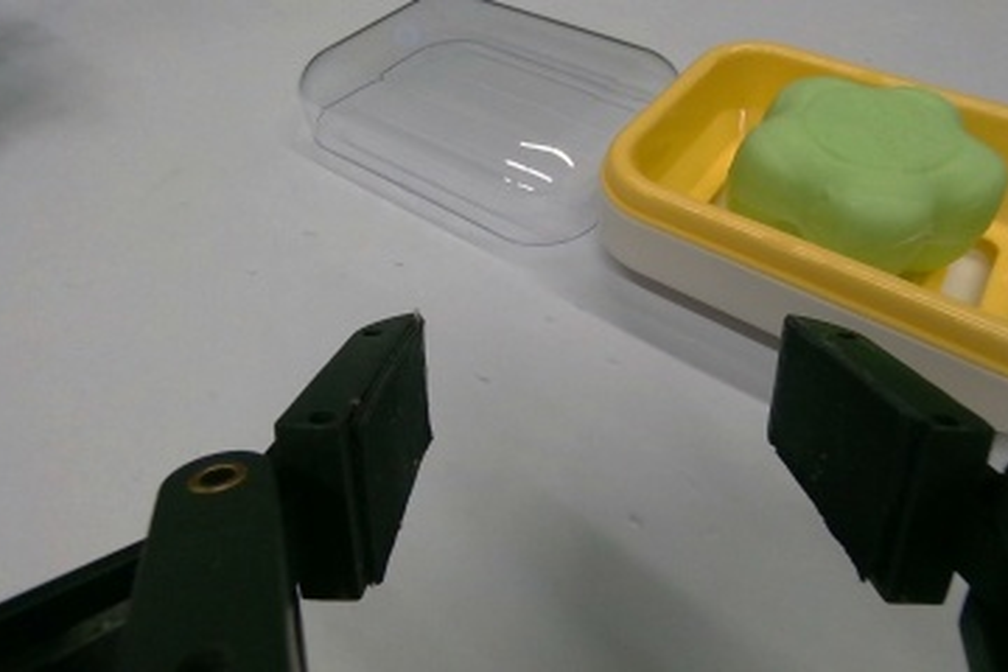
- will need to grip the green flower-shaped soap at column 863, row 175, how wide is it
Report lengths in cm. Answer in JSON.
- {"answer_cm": 5.9}
